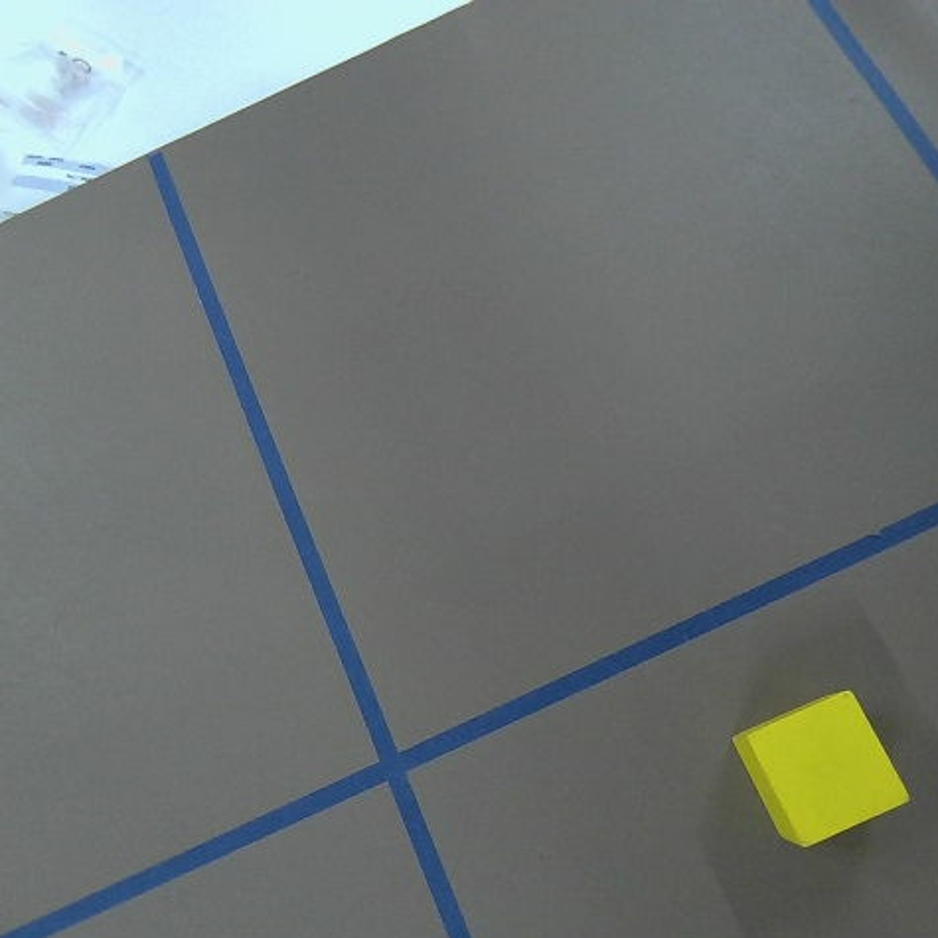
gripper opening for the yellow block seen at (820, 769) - 5.5 cm
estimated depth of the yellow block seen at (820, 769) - 39.1 cm
